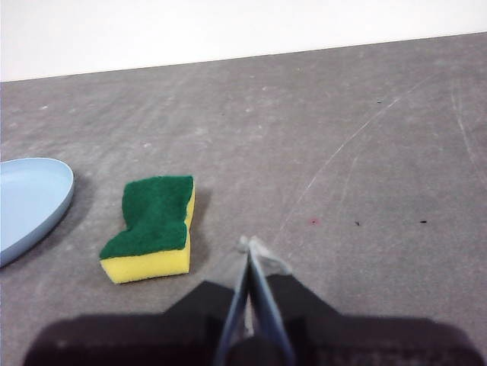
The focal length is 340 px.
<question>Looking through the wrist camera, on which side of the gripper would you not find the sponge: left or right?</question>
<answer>right</answer>
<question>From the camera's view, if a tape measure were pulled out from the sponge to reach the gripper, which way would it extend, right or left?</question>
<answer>right</answer>
